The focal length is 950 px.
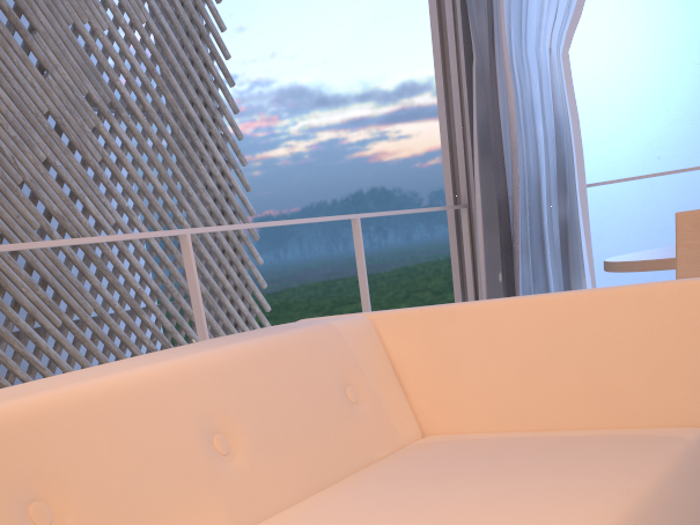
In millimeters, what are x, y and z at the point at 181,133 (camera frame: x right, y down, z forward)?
(-727, -504, 4623)

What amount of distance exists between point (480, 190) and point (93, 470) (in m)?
1.87

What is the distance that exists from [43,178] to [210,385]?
3026mm

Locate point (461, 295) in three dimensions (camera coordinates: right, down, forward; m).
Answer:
(0.29, 0.09, 2.66)

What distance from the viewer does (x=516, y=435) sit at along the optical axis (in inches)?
41.9

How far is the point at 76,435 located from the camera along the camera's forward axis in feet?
2.43

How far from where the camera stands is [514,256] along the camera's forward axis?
2.58 m

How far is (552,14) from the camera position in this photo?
255 cm

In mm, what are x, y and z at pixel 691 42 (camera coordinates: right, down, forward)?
(2599, -1540, 8412)

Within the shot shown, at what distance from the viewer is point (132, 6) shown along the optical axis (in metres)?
4.46

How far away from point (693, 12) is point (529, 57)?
634 cm

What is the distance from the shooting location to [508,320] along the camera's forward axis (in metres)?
1.11

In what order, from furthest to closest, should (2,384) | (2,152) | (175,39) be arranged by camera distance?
(175,39) > (2,152) > (2,384)

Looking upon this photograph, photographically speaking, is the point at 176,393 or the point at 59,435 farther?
the point at 176,393

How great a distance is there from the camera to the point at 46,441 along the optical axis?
2.34 feet

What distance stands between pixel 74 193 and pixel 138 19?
2.90 feet

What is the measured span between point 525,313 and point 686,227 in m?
0.47

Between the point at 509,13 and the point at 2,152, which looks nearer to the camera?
the point at 509,13

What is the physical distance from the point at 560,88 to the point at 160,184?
7.46ft

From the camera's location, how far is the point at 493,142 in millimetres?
2532

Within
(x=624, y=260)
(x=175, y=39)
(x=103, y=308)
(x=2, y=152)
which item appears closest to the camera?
(x=624, y=260)

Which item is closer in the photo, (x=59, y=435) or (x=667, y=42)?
(x=59, y=435)

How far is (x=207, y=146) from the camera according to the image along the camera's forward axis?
4.86 meters
